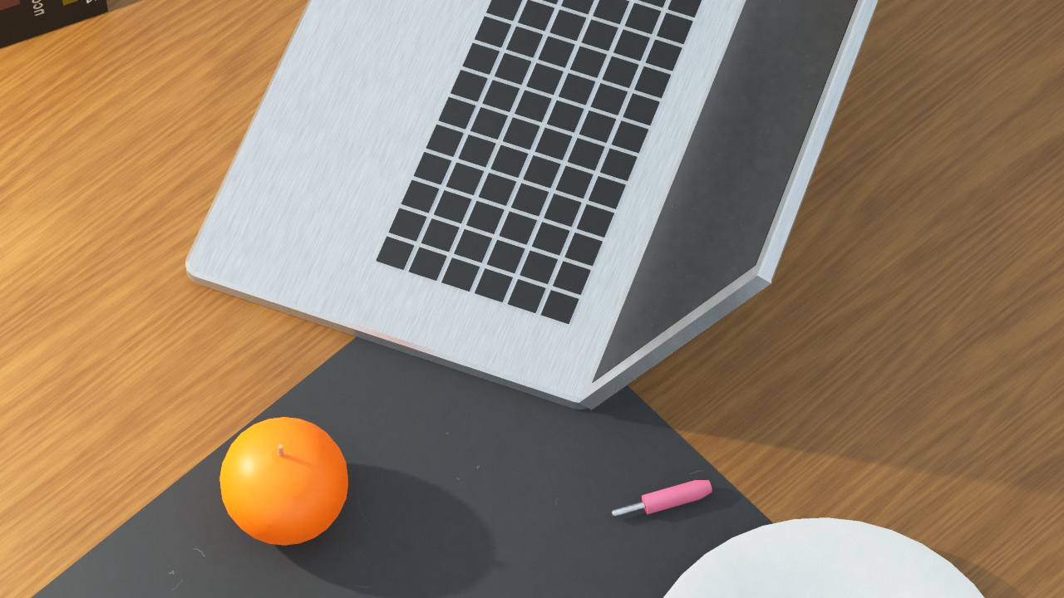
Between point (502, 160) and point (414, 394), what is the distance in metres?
0.146

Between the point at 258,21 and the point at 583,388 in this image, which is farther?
the point at 258,21

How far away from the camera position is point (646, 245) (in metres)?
1.901

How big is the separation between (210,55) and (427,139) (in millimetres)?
139

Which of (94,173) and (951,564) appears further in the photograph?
(94,173)

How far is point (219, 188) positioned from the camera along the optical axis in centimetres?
192.3

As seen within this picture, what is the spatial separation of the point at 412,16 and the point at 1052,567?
1.558ft

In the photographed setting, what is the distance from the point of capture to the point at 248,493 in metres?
1.789

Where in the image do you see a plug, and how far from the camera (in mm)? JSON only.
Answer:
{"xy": [668, 497], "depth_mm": 1837}

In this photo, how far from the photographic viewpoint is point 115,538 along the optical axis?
1833mm

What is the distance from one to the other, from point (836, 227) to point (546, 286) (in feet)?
0.545

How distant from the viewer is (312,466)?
1791 mm

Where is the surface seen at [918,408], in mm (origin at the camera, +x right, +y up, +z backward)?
(207, -58, -1875)

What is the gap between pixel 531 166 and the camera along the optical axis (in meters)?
1.929

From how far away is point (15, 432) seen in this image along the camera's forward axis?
1.863m

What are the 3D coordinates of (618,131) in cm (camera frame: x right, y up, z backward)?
(4.8, 9.3, -194.0)

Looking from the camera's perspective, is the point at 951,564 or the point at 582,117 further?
the point at 582,117

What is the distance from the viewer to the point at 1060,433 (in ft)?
6.131
